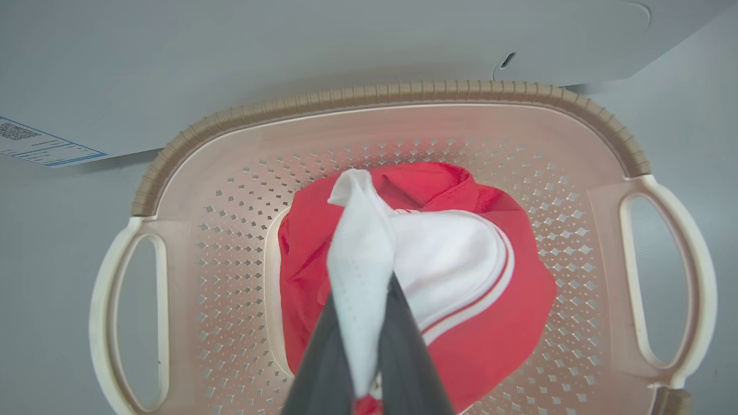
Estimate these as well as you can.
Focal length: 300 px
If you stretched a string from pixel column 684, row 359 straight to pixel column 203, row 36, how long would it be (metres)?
approx. 0.292 m
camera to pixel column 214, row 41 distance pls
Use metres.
approx. 0.163 m
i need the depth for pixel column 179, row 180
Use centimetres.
approx. 17.0 cm
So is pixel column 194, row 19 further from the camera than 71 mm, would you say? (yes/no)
yes
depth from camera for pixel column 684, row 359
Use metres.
approx. 0.131 m
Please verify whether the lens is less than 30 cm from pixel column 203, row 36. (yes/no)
yes
